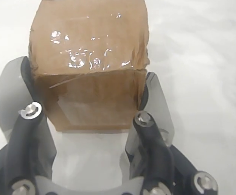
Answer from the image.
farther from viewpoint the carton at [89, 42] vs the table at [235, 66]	The table
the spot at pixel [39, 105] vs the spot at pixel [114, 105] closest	The spot at pixel [39, 105]
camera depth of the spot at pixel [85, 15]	4.3 inches
